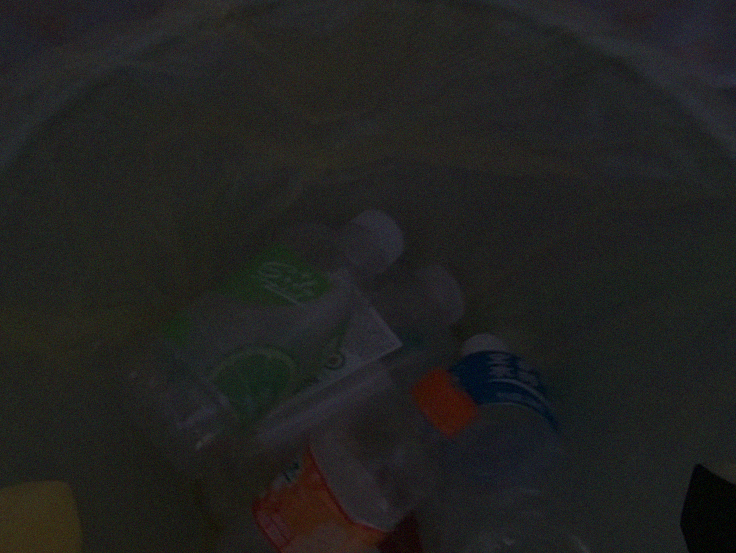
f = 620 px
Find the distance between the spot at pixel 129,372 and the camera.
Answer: Roughly 260 millimeters.
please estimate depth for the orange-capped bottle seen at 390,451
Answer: Looks like 291 millimeters.
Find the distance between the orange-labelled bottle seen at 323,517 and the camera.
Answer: It's about 281 millimeters away.
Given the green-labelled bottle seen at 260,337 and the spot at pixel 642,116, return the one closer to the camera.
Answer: I'd say the spot at pixel 642,116.
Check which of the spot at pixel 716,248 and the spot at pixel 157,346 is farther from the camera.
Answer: The spot at pixel 157,346 is more distant.
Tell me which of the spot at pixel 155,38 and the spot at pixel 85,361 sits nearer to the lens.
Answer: The spot at pixel 155,38 is closer.
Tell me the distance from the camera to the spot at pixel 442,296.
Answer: Approximately 372 millimeters.
